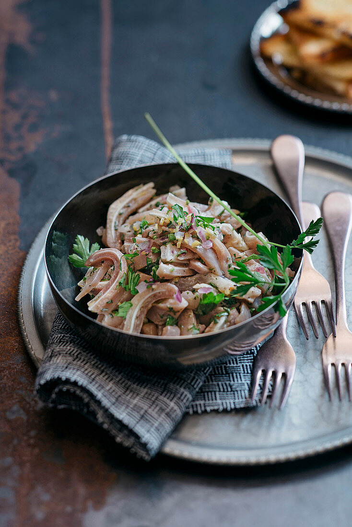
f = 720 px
Do you think the folded cloth napkin at (133, 385) or the dark metal bowl is closer to the camera?
folded cloth napkin

Any idea how wide the dark metal bowl is? (in centimeters)
17.2

Would the folded cloth napkin at (133, 385) make it through a 8.1cm-wide passage?
no

